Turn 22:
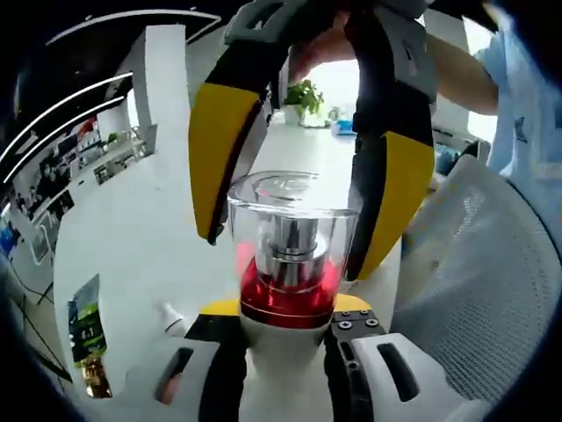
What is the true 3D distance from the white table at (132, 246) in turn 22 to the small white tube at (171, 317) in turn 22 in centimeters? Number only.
21
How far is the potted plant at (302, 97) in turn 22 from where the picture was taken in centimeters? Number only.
97
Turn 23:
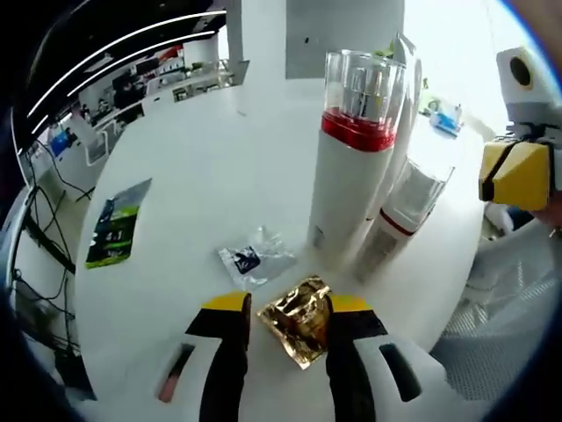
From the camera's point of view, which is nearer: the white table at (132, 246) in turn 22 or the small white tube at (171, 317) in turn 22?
small white tube
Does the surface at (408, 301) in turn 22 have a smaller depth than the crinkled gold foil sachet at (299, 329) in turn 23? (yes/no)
No
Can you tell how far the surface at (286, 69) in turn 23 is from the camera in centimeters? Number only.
263
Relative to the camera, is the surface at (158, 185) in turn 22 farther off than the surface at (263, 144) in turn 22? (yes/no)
No
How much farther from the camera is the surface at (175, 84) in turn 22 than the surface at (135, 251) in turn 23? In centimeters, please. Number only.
178
